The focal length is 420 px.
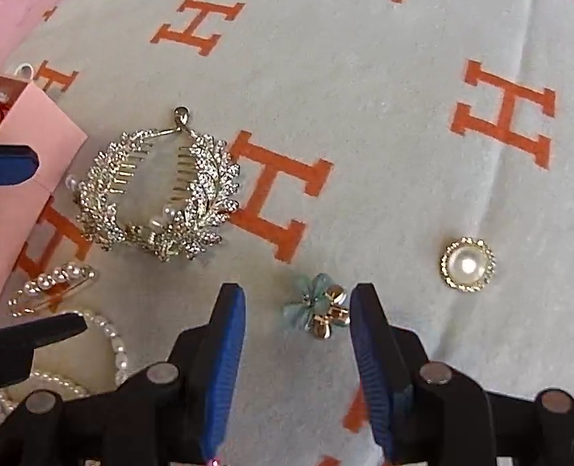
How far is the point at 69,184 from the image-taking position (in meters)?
0.184

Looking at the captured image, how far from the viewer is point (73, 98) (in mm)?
211

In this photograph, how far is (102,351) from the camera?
0.154m

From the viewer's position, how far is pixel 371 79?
6.84 inches

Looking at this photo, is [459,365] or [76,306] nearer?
[459,365]

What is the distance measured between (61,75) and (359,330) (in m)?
0.236

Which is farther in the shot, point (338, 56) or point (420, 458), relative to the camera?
point (338, 56)

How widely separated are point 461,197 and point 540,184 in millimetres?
35

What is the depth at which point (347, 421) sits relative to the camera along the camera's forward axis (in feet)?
0.423

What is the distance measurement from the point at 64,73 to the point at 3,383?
20.6 cm

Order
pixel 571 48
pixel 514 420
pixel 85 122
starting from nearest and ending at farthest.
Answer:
pixel 514 420
pixel 571 48
pixel 85 122

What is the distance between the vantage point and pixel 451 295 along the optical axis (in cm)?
13.6

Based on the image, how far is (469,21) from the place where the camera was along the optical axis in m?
0.176

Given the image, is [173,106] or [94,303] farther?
[173,106]

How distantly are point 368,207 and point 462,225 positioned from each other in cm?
3.6

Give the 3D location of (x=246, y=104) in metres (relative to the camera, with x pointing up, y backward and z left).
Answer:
(0.059, -0.182, 0.019)

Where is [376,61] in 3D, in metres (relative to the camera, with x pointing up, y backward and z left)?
(0.079, -0.177, -0.042)

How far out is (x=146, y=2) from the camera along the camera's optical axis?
9.09 inches

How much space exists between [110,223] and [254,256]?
0.206 feet

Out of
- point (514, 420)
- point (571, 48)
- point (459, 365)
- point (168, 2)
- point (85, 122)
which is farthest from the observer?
point (168, 2)

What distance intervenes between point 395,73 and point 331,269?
94 mm

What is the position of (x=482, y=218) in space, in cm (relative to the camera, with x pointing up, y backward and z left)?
(0.4, -14.3, -7.3)

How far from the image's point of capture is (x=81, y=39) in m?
0.232
